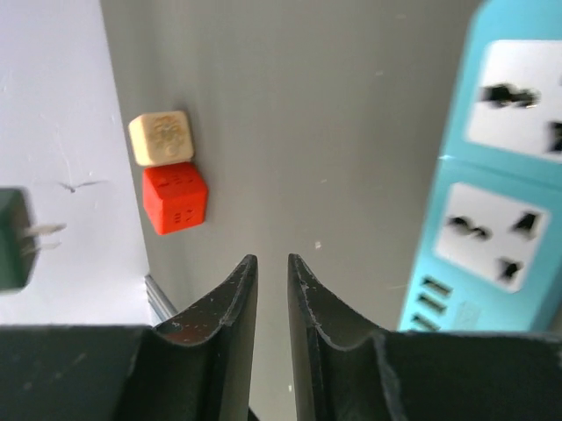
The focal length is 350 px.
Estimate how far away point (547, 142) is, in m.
0.11
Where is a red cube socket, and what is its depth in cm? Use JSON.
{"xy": [174, 189], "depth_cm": 39.3}
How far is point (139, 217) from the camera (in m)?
0.83
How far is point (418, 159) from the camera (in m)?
0.18
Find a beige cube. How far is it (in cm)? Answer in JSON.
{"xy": [161, 135], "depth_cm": 38.8}
